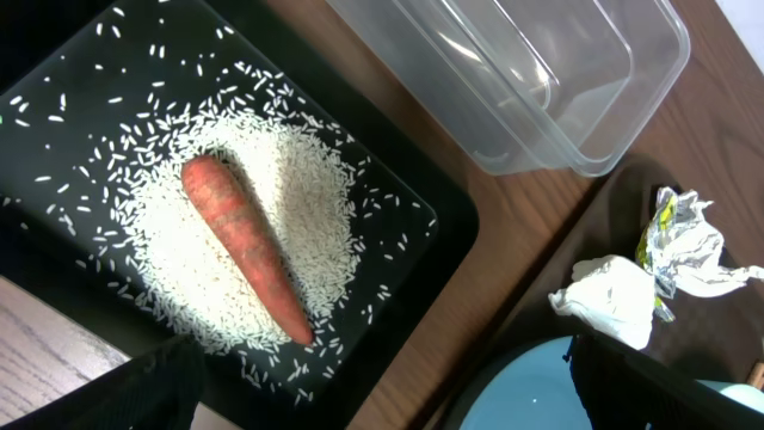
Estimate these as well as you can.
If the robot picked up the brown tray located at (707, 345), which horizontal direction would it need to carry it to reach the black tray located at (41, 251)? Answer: left
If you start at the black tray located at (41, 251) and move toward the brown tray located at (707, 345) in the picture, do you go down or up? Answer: down
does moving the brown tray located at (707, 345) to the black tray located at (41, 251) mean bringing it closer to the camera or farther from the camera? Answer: closer
